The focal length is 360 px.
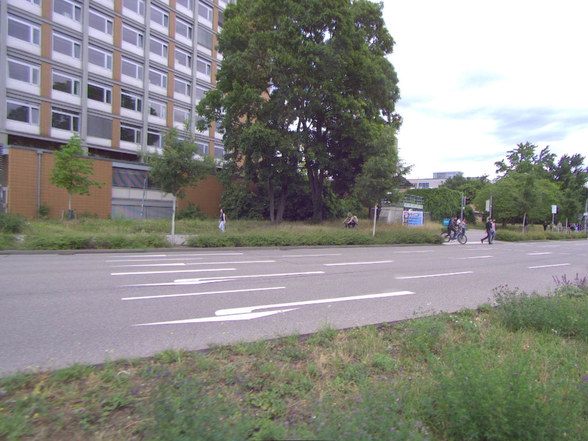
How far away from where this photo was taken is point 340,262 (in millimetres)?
11747

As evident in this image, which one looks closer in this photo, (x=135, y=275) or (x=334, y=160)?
(x=135, y=275)

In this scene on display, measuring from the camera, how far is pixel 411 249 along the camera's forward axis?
18061 millimetres

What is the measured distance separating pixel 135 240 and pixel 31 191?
49.9ft

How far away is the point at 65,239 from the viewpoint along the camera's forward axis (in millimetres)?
13621

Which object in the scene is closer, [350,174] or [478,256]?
[478,256]

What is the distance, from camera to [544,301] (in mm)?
4920

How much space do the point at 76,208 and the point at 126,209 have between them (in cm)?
369

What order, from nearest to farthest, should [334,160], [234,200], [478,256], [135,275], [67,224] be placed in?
[135,275] < [478,256] < [67,224] < [334,160] < [234,200]

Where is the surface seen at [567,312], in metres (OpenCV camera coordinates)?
(3.43, 1.11, 4.51)

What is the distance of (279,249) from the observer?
16.2 meters

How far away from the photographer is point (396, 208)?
37523 millimetres

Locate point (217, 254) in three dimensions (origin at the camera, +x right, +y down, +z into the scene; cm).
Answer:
(-287, 123, 1360)

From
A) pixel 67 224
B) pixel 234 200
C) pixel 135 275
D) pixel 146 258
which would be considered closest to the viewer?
pixel 135 275

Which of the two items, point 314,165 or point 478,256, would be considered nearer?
point 478,256

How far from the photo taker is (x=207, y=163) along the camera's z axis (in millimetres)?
15672

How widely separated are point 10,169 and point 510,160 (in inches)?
2675

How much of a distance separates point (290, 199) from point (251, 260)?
2732 cm

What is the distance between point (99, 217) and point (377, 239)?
18.8 m

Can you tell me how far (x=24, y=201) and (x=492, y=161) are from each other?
69.2 m

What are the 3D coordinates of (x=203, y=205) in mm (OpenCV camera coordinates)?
(-8780, -1358, 35060)

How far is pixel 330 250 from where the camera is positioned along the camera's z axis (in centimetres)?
1632

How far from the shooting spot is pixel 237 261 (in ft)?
37.9
